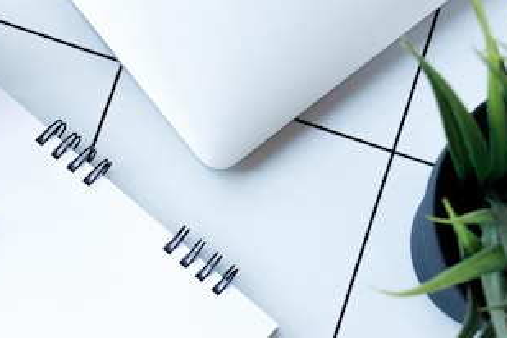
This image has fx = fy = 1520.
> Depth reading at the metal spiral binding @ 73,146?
646 millimeters
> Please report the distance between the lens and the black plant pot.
576 millimeters
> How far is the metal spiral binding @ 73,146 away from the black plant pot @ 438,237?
162 millimeters
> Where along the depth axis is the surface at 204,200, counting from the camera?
650 millimeters
